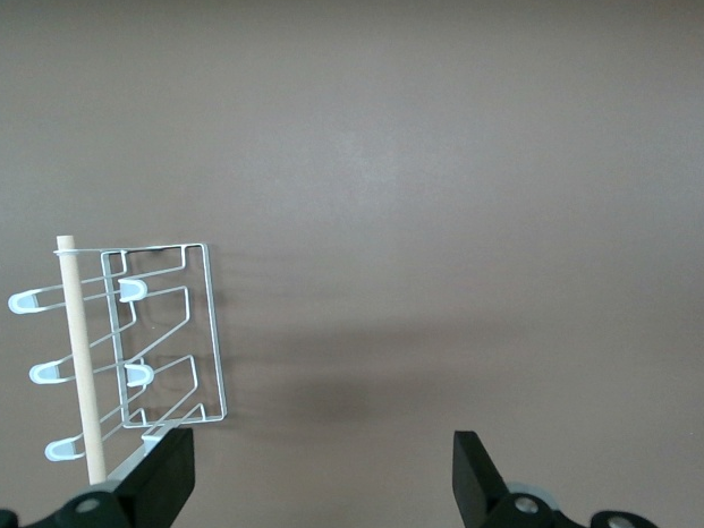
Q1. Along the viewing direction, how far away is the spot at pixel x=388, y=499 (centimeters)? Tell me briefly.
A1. Its depth is about 56.6 centimetres.

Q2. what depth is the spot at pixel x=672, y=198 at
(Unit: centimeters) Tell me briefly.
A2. Somewhere near 52.9 centimetres.

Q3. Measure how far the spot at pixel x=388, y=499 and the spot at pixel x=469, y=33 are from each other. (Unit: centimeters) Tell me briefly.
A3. Roughly 59.1 centimetres in a straight line.

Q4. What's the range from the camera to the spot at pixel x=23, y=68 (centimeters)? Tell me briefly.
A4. Close to 54.3 centimetres.

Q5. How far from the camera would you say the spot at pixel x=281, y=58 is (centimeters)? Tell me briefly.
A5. Somewhere near 53.2 centimetres.

